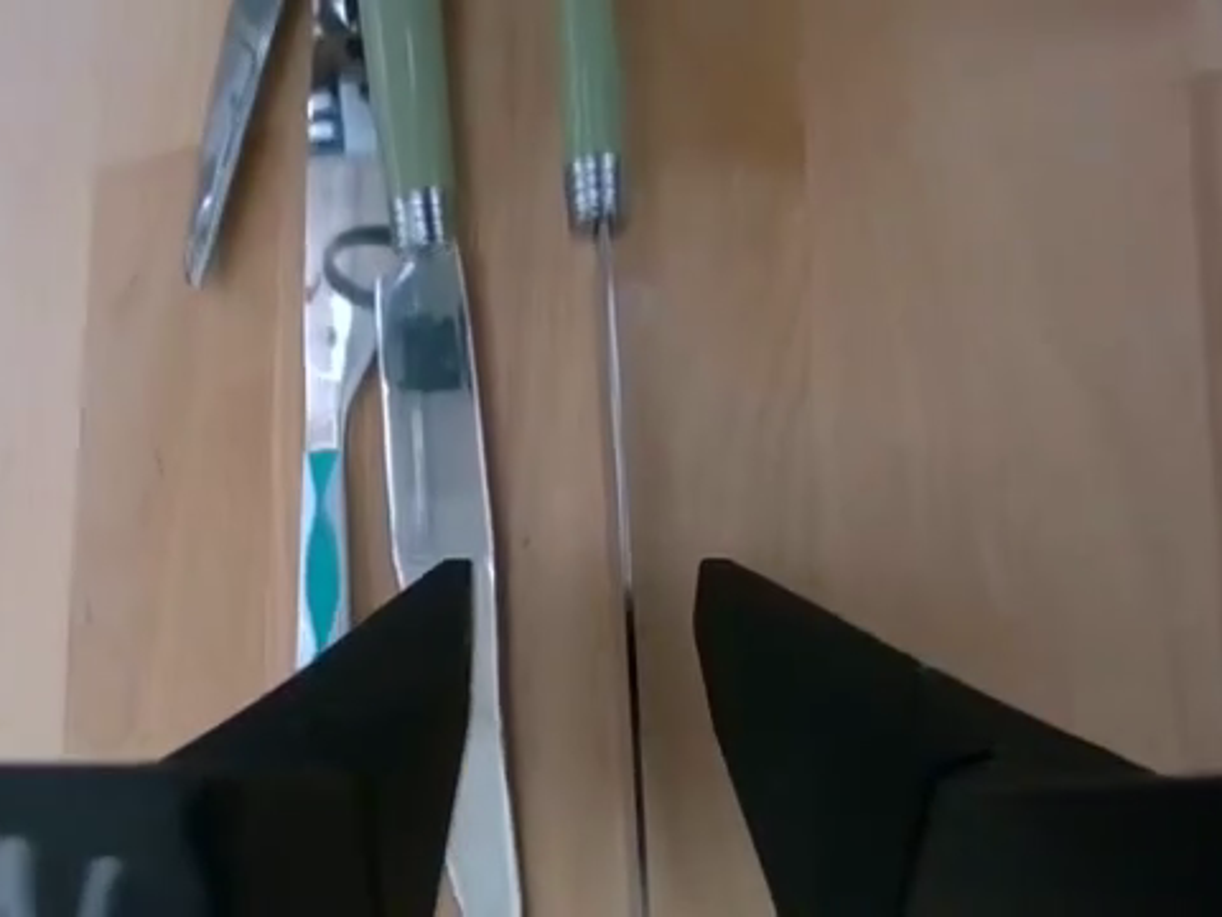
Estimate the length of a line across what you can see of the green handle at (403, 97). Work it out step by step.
True span ≈ 1.2 cm
Endpoints: (375, 100), (445, 93)
Span in pixels = √((445 − 375)² + (100 − 93)²) = 70 px
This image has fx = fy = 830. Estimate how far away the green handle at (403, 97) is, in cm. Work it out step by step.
Depth = focal length × true span ÷ span in pixels = 830 × 1.2 ÷ 70 = 14.2 cm
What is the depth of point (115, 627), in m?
0.159
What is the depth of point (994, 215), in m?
0.111
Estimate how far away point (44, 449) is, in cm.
17.0
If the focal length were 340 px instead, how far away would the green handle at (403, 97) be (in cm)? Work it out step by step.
Depth = focal length × true span ÷ span in pixels = 340 × 1.2 ÷ 70 = 5.8 cm
